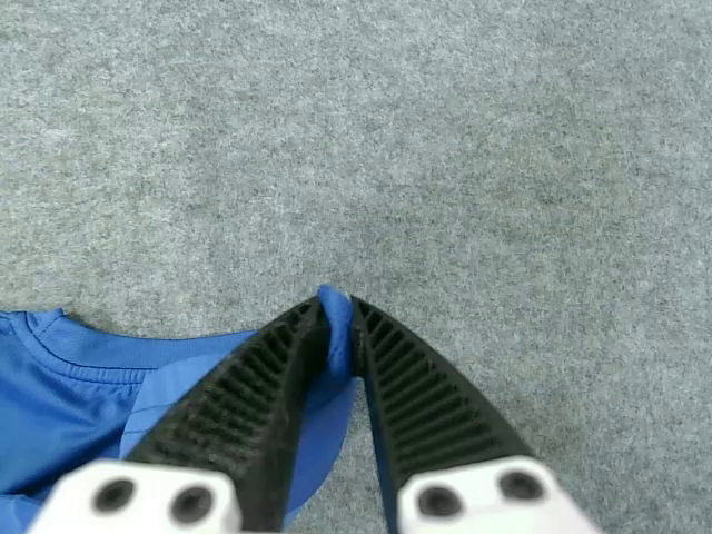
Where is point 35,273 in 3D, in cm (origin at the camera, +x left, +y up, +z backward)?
(16.6, -0.7, -26.7)

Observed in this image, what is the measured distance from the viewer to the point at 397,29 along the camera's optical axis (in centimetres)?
30.5

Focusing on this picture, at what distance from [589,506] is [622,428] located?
1.75 inches

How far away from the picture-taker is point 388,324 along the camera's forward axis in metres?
0.128

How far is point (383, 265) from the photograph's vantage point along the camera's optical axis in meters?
0.279

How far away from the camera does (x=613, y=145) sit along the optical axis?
30.0cm

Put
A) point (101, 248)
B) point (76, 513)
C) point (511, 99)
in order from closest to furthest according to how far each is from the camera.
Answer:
point (76, 513) < point (101, 248) < point (511, 99)

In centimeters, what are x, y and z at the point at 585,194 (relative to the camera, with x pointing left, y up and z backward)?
(-13.6, 3.8, -29.4)

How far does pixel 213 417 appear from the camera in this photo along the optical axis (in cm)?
9.5

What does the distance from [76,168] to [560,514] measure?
0.941ft

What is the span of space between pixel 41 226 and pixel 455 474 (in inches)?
10.63

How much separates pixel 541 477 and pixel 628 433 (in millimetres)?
238

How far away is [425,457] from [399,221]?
0.206 meters

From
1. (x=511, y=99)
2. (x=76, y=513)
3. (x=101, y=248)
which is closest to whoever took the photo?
(x=76, y=513)

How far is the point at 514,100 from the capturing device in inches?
11.85

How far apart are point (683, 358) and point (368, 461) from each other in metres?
0.183

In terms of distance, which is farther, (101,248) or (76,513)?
(101,248)

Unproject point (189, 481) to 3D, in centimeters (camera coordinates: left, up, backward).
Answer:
(2.4, -3.3, -7.6)

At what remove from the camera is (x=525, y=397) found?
27.1 centimetres

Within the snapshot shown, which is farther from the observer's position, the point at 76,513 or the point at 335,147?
the point at 335,147

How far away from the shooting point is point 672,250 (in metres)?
0.291

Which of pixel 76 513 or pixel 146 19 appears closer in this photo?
pixel 76 513

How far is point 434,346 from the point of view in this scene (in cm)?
27.3
